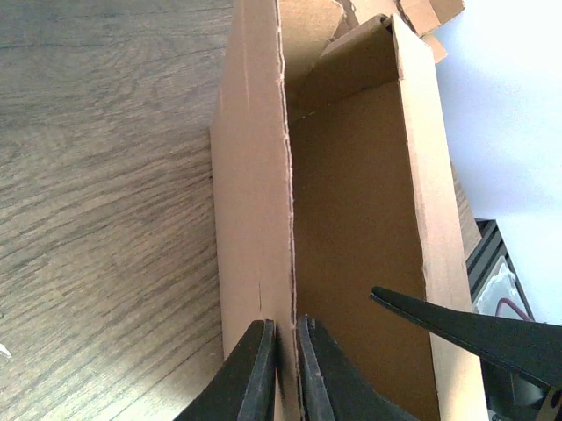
far object the surface at [355, 153] vs the surface at [489, 265]: surface at [489, 265]
est. distance the surface at [489, 265] to the surface at [367, 98] (millimeters): 510
the surface at [134, 78] ↔ the surface at [66, 370] distance (millimeters): 229
